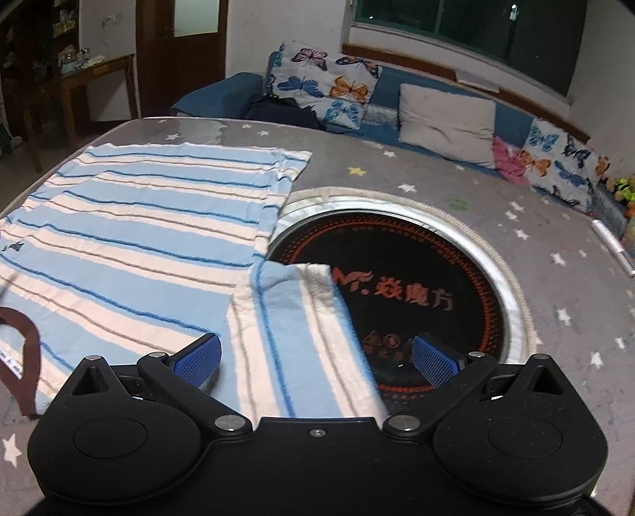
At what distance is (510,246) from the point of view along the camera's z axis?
0.325 meters

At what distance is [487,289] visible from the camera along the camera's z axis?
0.268 m

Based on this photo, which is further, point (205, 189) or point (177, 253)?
point (205, 189)

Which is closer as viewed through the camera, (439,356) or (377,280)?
(439,356)

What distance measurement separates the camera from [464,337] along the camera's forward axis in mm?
225

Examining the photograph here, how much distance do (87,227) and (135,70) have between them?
8.151ft

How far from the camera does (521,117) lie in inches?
54.23

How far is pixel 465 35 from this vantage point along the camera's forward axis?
171.1 cm

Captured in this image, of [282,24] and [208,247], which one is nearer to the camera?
[208,247]

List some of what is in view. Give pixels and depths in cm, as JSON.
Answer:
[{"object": "round black hotplate", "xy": [421, 286], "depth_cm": 26.3}]

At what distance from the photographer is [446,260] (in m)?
0.293

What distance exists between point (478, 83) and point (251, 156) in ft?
6.338

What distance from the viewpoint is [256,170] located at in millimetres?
365

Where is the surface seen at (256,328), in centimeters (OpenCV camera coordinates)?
(-4.3, 4.6, 20.3)

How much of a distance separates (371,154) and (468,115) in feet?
4.541

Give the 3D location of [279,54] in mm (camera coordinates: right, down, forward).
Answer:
(-226, -1222, 1420)

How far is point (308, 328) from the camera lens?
0.696 ft

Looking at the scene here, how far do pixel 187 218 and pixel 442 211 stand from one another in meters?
0.305
